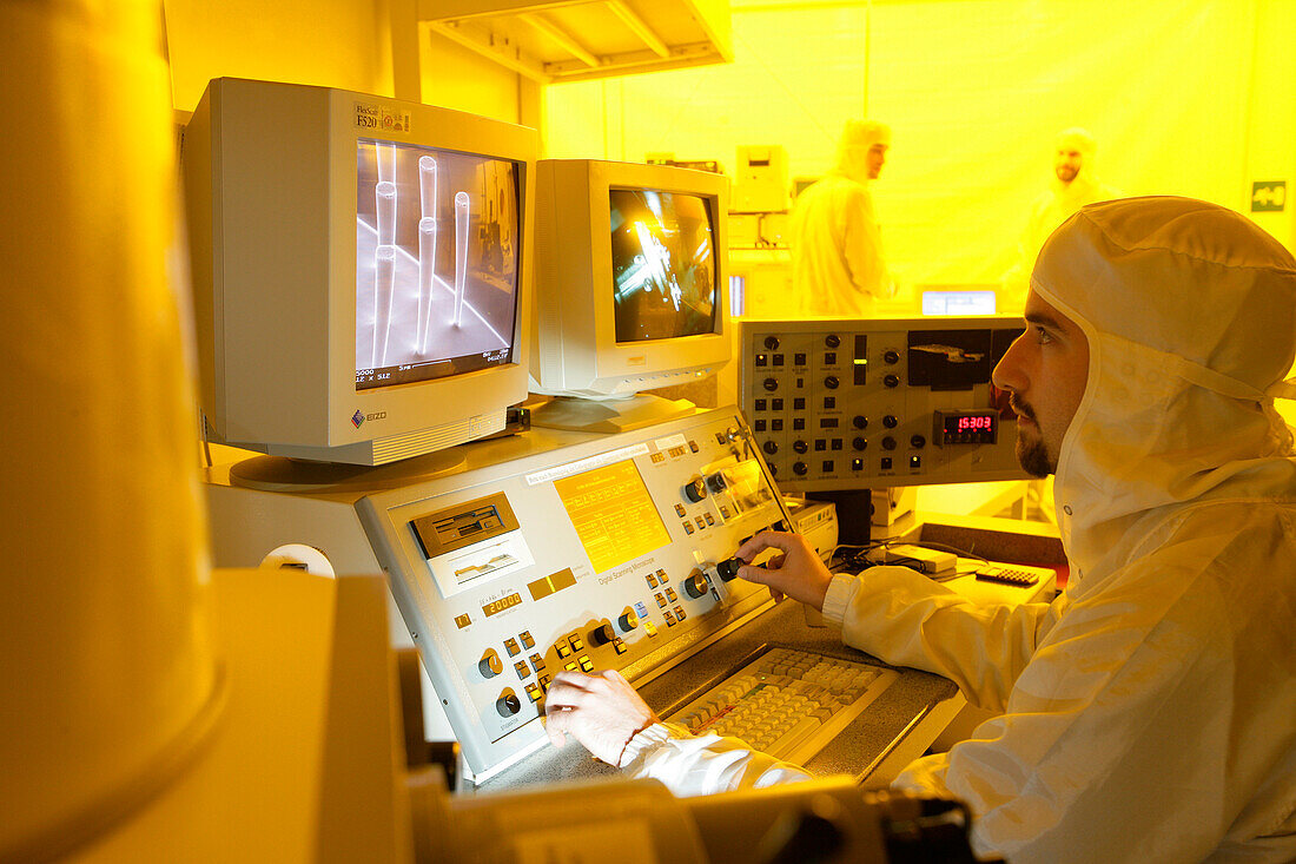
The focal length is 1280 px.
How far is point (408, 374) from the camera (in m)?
1.59
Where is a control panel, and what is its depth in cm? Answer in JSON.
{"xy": [570, 568], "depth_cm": 168.3}
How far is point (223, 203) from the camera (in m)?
1.47
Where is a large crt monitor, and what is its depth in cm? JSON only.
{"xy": [357, 270], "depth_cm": 149.5}
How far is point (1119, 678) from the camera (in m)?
1.34
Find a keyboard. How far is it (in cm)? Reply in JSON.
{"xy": [786, 701], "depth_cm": 168.1}
